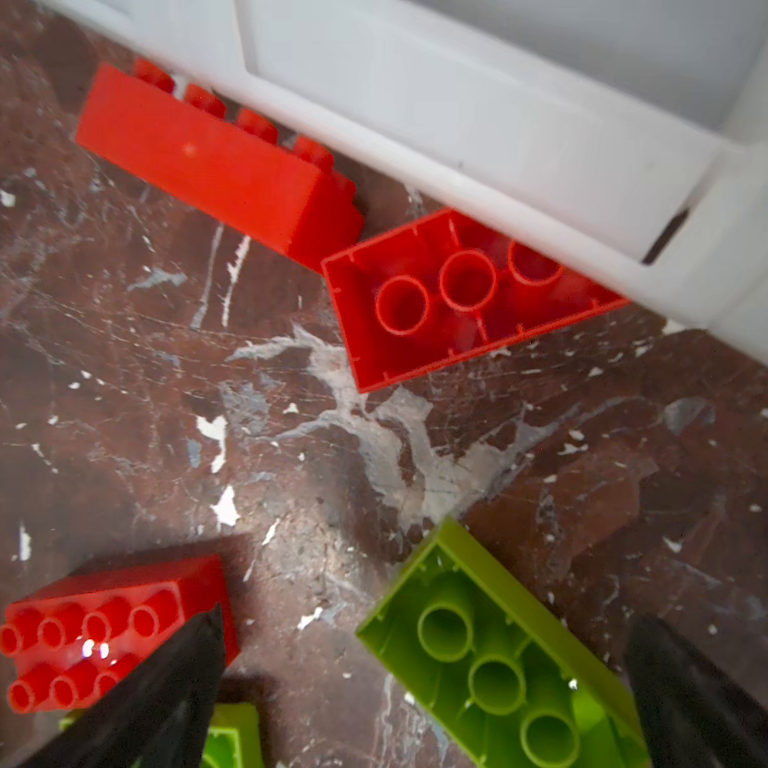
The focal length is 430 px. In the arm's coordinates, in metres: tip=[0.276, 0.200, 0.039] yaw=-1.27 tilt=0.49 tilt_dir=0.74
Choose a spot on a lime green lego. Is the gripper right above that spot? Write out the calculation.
Lime green lego: at (232, 742)
Going straight down, the gripper lands at: (424, 607)
Offset right in the image ≈ -0.062 m
Offset up in the image ≈ -0.051 m
Image right, in the arm's axes = (cos(yaw), sin(yaw)) = (cos(-1.27), sin(-1.27)) = (0.296, -0.955)
Image up, in the arm's axes = (-sin(yaw), cos(yaw)) = (0.955, 0.296)
Move = offset right × image right + offset up × image up = -0.062 × (0.296, -0.955) + (-0.051) × (0.955, 0.296) = (-0.067, 0.044) m
Goal = tip + move = (0.276, 0.200) + (-0.067, 0.044) = (0.209, 0.244) m
Distance to move = √((-0.067)² + 0.044²) = 0.080 m
Lined up (within 0.02 m)? 0.080 ≥ 0.02, so no
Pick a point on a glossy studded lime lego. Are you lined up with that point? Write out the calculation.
Glossy studded lime lego: at (527, 699)
Going straight down, the gripper lands at: (424, 607)
Offset right in the image ≈ 0.024 m
Offset up in the image ≈ -0.020 m
Image right, in the arm's axes = (cos(yaw), sin(yaw)) = (cos(-1.27), sin(-1.27)) = (0.296, -0.955)
Image up, in the arm's axes = (-sin(yaw), cos(yaw)) = (0.955, 0.296)
Move = offset right × image right + offset up × image up = 0.024 × (0.296, -0.955) + (-0.020) × (0.955, 0.296) = (-0.012, -0.029) m
Goal = tip + move = (0.276, 0.200) + (-0.012, -0.029) = (0.264, 0.171) m
Distance to move = √((-0.012)² + (-0.029)²) = 0.031 m
Lined up (within 0.02 m)? 0.031 ≥ 0.02, so no
